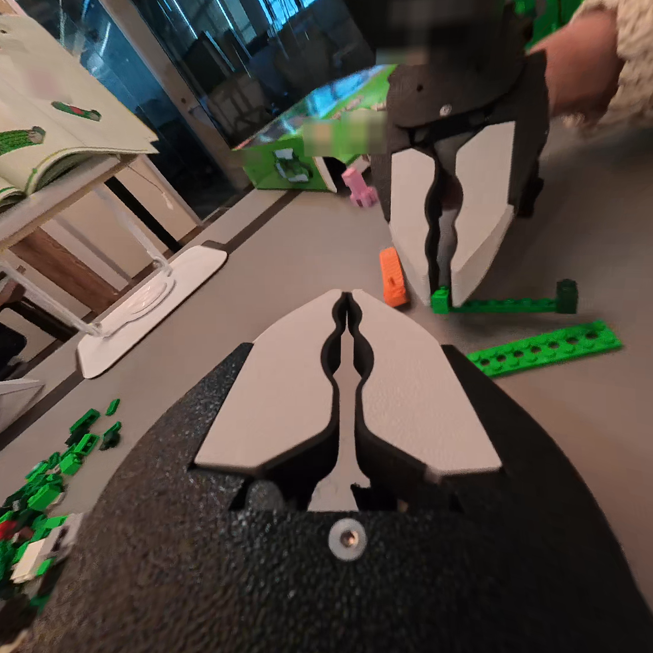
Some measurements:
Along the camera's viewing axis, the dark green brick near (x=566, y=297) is 0.141 m out.
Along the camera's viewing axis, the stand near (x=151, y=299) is 0.443 m out.
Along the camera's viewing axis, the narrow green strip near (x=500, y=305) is 0.161 m out.
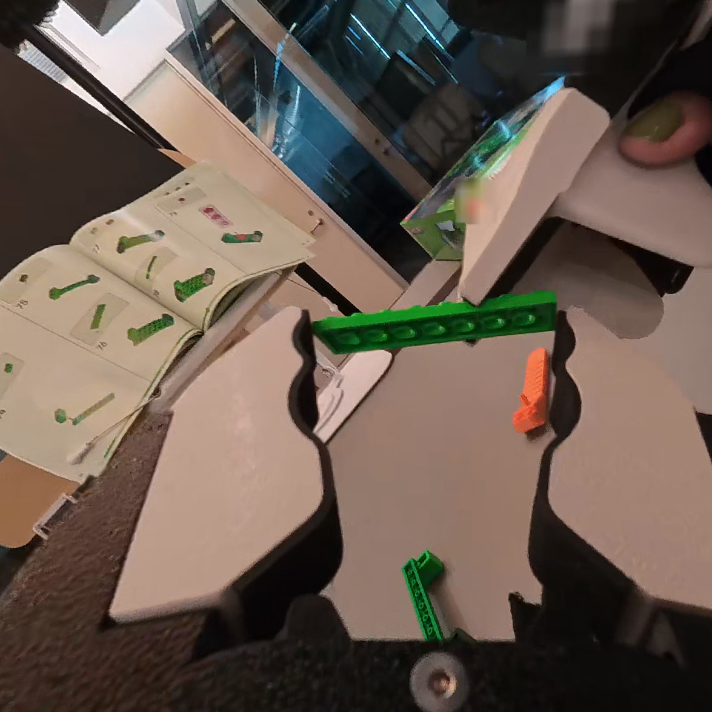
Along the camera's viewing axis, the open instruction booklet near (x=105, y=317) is 0.525 m out.
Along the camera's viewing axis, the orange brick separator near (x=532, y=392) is 0.277 m out.
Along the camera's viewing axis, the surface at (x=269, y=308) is 0.626 m out.
